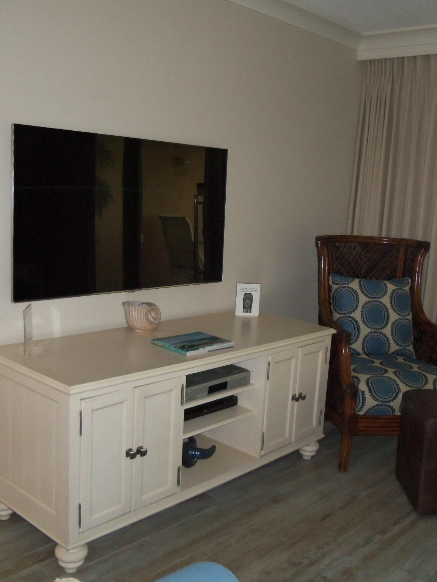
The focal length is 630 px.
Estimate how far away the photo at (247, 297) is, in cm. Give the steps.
Edge pixels: (247, 283), (247, 316)
Physical size ≈ 18.1 cm
Size in pixels = 316 - 283 = 33 px
Distance from the camera = focal length · physical size / size in pixels = 630 · 18.1 / 33 = 345.5 cm
